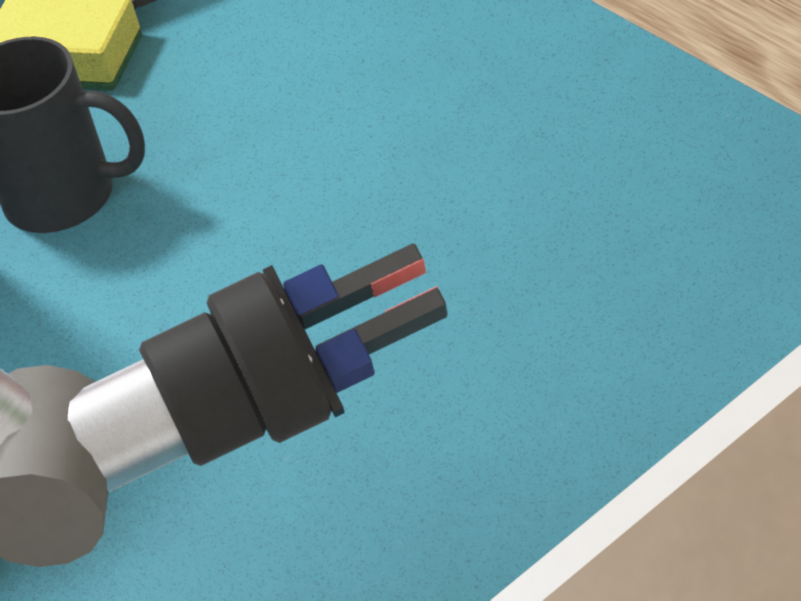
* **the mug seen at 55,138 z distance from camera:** 2.04 m.
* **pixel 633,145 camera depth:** 2.04 m.
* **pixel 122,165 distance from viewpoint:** 2.07 m.
